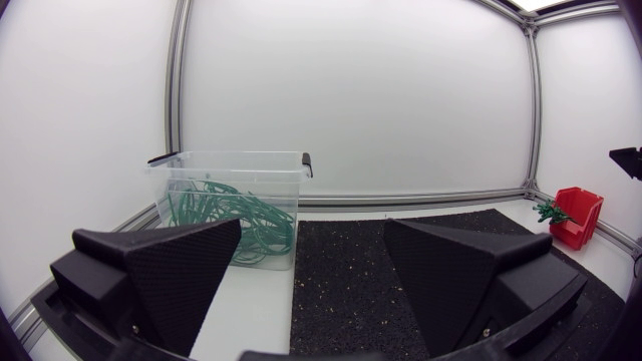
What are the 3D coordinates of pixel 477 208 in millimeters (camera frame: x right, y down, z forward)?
(546, 146, 591)

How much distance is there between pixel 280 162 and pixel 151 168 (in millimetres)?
256

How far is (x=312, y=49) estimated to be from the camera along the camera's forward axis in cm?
56.9

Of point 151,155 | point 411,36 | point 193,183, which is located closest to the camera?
point 193,183

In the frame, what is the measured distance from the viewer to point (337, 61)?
57.7cm

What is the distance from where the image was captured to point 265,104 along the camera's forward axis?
0.596 m

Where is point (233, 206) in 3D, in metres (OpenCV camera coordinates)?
(-0.114, 0.062, 0.313)

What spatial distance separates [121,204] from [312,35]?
0.644 m

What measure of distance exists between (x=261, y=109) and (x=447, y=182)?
62.4 cm

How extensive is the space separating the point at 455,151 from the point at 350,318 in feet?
2.057

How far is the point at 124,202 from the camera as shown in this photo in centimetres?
38.2

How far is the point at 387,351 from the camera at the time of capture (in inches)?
6.83

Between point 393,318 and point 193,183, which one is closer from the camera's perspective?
point 393,318

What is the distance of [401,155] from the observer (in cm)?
63.2

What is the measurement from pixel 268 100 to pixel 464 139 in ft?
2.074

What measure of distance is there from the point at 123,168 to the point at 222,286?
0.348 m

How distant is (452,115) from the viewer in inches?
24.08

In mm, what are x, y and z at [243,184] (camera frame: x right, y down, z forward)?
(-93, 28, 300)

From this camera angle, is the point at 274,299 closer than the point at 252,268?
Yes

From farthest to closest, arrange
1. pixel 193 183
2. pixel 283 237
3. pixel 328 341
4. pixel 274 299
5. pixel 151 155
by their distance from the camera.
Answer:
pixel 151 155
pixel 283 237
pixel 193 183
pixel 274 299
pixel 328 341

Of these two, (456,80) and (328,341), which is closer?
(328,341)

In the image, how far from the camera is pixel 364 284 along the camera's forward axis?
29.8 centimetres

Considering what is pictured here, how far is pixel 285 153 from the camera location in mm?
471
